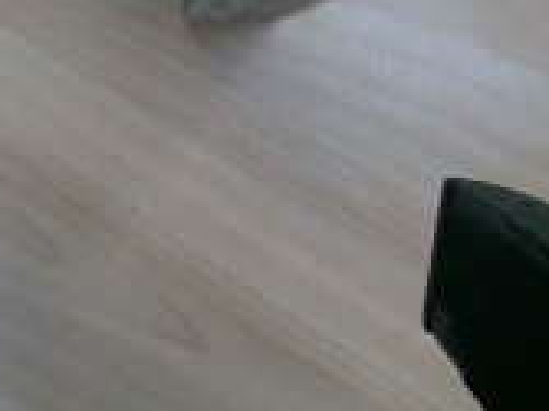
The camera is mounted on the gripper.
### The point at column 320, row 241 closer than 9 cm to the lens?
no

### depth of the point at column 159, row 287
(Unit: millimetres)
about 202 mm

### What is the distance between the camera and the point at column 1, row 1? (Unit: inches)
about 7.0 in

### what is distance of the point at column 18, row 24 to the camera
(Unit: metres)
about 0.180 m

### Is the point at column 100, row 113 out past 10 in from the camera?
no

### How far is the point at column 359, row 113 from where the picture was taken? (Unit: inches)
about 8.1 in

